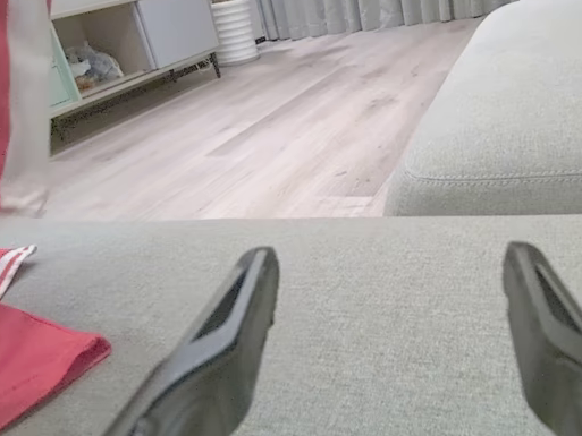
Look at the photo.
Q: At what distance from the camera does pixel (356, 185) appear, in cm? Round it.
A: Roughly 142cm.
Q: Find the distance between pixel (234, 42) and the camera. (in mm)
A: Looks like 3321mm.
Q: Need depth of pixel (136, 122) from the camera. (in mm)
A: Looks like 2553mm.
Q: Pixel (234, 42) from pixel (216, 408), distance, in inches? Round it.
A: My estimate is 135in.
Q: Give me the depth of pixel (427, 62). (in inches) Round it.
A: The depth is 98in.
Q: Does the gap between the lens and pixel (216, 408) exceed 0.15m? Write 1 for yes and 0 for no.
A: 0
